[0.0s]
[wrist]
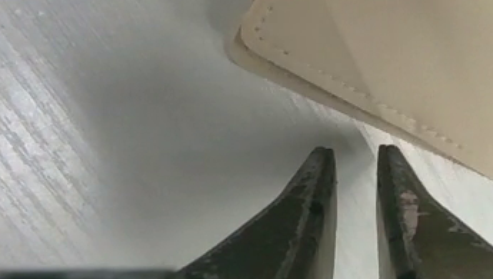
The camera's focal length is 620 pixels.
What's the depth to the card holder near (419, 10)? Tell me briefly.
Roughly 13.0 centimetres.
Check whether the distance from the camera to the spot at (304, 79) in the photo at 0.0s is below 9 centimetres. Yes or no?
no
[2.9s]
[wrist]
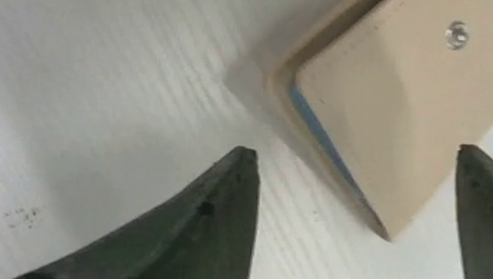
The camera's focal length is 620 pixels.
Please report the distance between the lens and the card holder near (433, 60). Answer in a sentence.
That's 17.2 centimetres.
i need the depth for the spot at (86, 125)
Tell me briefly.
Roughly 18.0 centimetres.
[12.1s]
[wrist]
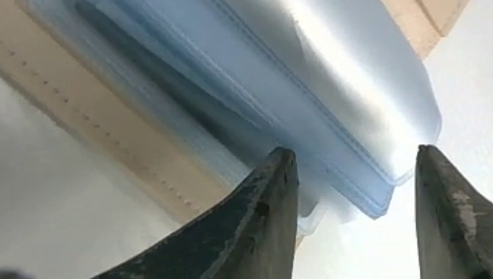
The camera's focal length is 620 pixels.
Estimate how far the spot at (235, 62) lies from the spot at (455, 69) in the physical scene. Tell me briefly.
roughly 11.0 centimetres
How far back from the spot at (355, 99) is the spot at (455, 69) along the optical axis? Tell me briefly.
6.1 centimetres, approximately.
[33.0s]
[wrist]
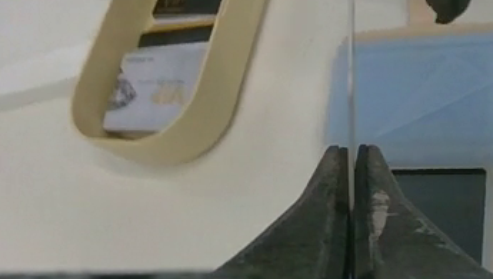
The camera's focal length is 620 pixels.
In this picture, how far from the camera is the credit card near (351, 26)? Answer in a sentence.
It's 36.3 centimetres away.
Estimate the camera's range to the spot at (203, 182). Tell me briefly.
Maybe 38.6 centimetres.
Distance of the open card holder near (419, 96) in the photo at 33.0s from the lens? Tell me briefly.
31.8 centimetres from the camera.
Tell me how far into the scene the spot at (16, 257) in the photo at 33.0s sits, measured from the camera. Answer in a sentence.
It's about 45.0 centimetres away.
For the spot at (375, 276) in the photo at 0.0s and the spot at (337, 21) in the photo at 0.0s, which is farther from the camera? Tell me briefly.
the spot at (375, 276) in the photo at 0.0s
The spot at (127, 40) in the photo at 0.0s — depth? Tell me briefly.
13.8 centimetres from the camera.
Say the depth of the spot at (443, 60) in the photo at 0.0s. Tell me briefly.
13.2 centimetres or so.
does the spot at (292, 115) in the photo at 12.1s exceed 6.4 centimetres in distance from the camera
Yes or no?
yes
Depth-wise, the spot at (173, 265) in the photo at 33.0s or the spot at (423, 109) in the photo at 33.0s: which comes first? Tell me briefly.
the spot at (423, 109) in the photo at 33.0s
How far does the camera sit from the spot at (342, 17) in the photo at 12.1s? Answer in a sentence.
I'd estimate 15.1 centimetres.
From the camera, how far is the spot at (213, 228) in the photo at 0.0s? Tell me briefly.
15.1 centimetres, roughly.
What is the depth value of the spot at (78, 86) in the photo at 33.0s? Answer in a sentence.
Its depth is about 42.0 centimetres.
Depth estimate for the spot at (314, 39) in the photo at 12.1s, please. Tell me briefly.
Estimated at 14.8 centimetres.
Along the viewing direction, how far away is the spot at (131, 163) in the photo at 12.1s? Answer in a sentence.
It's 15.8 centimetres away.
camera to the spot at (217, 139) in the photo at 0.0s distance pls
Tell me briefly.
Around 14.6 centimetres.
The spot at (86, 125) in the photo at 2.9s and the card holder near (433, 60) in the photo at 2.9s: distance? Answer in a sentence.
I'd say 9.9 centimetres.
